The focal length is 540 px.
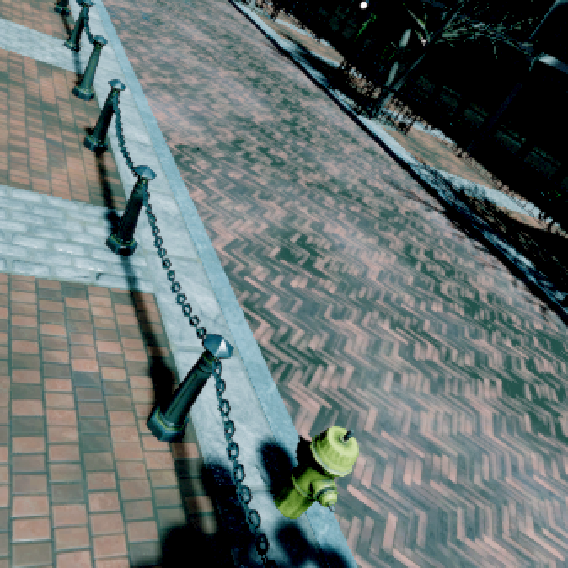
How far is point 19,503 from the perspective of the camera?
9.23 feet

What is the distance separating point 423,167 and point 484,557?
11.2 metres

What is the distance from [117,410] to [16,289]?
4.20ft

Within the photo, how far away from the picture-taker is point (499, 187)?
16793 mm

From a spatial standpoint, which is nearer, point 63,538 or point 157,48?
point 63,538

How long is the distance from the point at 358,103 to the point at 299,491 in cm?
1555

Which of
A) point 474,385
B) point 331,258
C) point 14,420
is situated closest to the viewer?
point 14,420

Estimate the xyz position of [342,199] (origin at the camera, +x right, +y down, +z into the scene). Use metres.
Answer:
(1.00, -1.52, 9.70)

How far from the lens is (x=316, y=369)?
5.35m

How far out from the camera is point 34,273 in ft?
13.6

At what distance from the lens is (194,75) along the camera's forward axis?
1146 cm

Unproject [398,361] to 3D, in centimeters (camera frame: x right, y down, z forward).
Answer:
(125, 85, 627)

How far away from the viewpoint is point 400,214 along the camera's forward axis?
10.6m

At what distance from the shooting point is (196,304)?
492 cm

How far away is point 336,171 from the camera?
10.9 meters

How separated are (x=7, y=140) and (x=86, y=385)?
333 cm

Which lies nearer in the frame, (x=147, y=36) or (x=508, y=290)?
(x=508, y=290)

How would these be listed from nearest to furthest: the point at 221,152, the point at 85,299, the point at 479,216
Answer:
the point at 85,299, the point at 221,152, the point at 479,216

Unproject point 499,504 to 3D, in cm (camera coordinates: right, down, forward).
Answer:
(190, 197, 520)

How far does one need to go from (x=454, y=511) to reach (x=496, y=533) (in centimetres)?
41

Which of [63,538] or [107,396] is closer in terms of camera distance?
[63,538]

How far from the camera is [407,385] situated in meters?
5.97

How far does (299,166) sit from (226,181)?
253 cm
